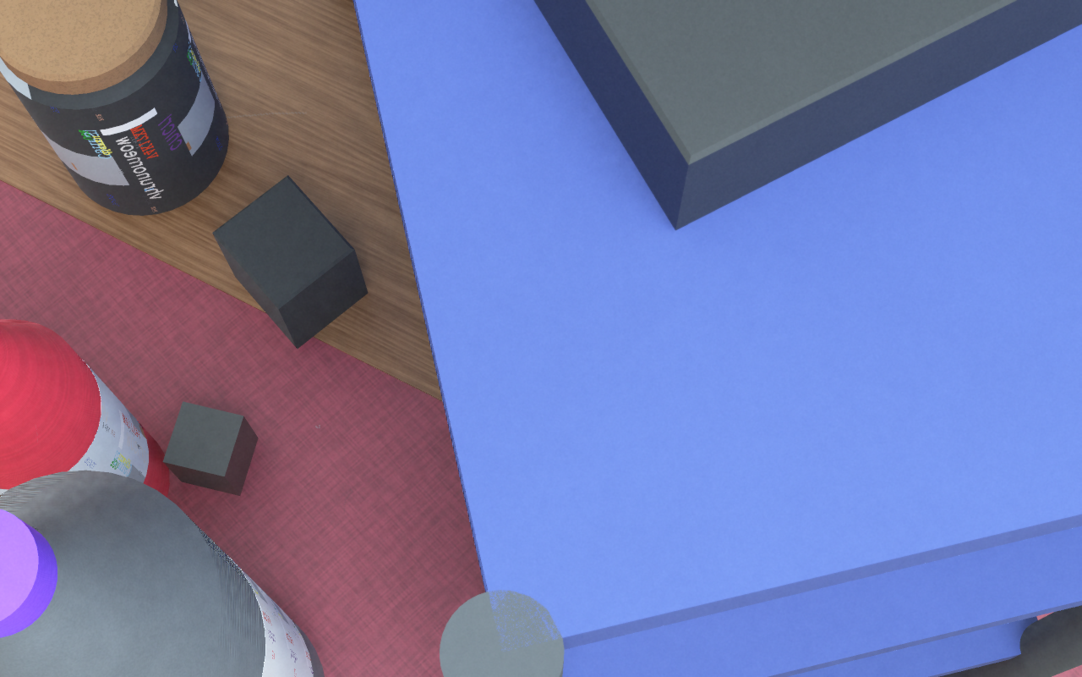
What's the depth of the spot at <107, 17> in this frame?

about 25 in

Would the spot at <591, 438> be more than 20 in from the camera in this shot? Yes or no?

no

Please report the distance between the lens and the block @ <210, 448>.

about 27 in

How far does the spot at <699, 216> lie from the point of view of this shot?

about 10 in

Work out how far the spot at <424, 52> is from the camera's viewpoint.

about 10 in

